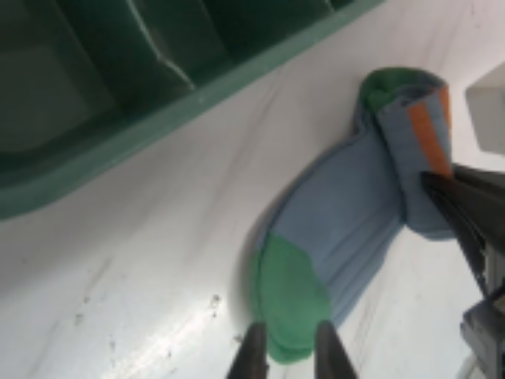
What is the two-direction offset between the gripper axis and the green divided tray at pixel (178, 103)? 0.026 meters left, 0.060 meters up.
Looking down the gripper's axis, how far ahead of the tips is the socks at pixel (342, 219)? About 0.115 meters.
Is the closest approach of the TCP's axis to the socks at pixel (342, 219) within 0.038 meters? No.
